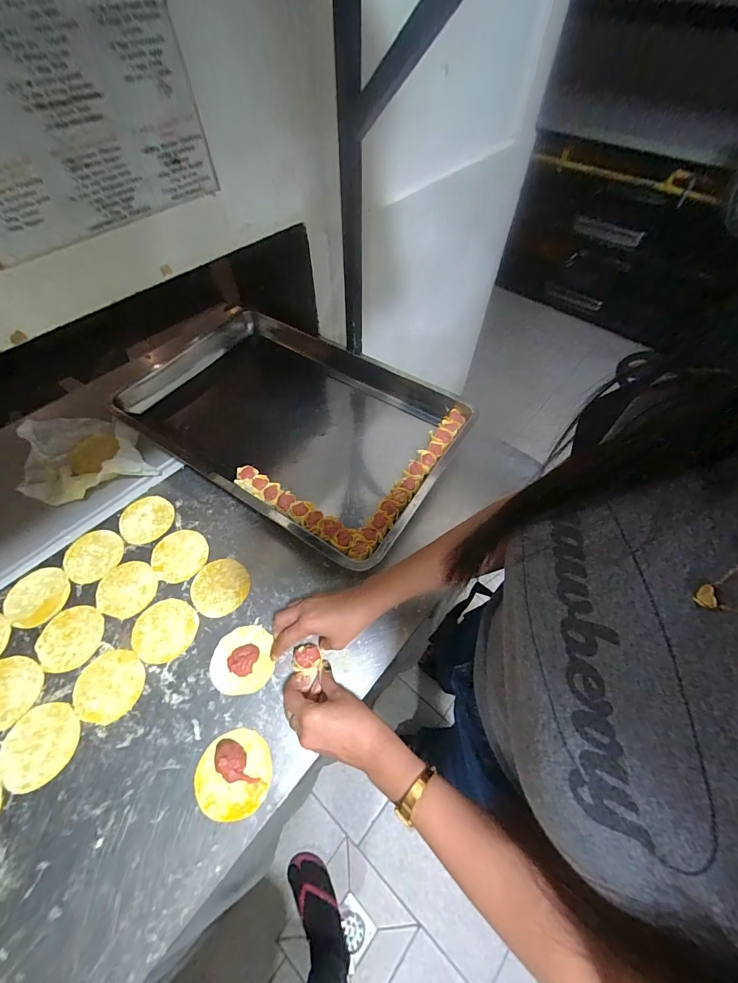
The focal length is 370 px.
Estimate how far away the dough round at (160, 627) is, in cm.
50.2
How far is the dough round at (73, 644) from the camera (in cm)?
49.5
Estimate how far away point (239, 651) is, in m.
0.462
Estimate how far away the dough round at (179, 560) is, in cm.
56.0
